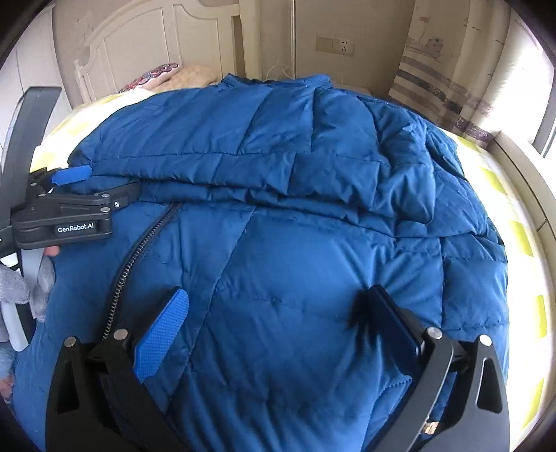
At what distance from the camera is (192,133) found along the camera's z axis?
0.522ft

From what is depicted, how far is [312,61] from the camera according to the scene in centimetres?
77.9

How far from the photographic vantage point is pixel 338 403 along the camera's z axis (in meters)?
0.07

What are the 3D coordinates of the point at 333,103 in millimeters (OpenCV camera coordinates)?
(50, -110, 158)

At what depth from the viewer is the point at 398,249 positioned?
0.392 ft

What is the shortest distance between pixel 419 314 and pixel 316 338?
0.208 ft

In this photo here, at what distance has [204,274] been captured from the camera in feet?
0.37

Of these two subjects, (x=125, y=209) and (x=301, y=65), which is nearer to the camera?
(x=125, y=209)

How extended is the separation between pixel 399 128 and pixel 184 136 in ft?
0.57

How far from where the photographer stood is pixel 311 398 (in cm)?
7.7

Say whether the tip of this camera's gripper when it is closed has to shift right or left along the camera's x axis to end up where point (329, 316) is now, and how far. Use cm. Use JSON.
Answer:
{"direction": "right", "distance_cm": 2.6}

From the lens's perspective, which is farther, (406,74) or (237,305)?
(406,74)

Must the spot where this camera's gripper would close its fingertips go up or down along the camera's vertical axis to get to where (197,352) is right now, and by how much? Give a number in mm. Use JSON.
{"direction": "down", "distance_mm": 24}

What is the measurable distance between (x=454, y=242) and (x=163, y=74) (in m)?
1.11

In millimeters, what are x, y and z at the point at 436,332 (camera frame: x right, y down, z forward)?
(64, 41, 60)

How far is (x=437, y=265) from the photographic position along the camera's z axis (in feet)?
0.36

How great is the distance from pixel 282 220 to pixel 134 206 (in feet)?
0.41

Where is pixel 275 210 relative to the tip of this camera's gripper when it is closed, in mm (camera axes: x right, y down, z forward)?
(-2, -49, 10)

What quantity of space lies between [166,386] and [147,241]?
93 mm

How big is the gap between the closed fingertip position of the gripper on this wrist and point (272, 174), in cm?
7.1

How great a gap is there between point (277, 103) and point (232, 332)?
0.18 metres

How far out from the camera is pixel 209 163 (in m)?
0.14

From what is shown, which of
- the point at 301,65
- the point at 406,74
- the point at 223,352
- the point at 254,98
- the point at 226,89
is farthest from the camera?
the point at 301,65

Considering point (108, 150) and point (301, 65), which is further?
point (301, 65)

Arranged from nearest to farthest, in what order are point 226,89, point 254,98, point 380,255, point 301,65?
1. point 380,255
2. point 254,98
3. point 226,89
4. point 301,65

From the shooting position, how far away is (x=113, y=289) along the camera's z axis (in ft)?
0.35

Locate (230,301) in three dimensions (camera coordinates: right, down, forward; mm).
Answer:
(-24, 37, 104)
